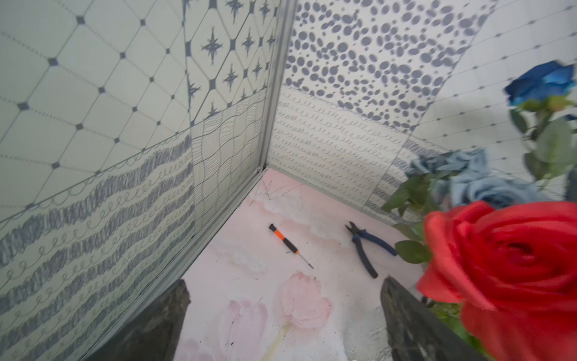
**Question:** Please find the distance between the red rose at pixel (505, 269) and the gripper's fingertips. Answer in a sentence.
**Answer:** It's 11.5 cm.

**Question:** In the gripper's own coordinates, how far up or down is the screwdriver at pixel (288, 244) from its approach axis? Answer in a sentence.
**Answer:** Shift 28.4 cm down.

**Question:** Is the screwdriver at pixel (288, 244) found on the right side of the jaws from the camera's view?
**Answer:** yes

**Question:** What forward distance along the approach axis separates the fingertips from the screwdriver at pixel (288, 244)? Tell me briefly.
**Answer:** Around 31.7 cm forward.

